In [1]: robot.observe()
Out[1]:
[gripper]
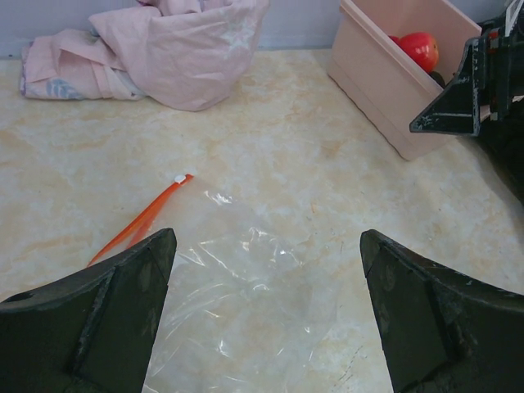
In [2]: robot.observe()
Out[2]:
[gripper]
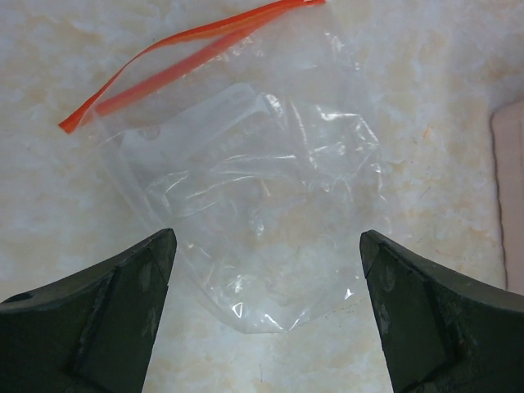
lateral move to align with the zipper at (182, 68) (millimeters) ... 77 left
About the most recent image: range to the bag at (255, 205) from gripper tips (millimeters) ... 162
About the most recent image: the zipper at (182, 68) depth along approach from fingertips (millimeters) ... 187
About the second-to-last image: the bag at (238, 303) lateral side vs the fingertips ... left
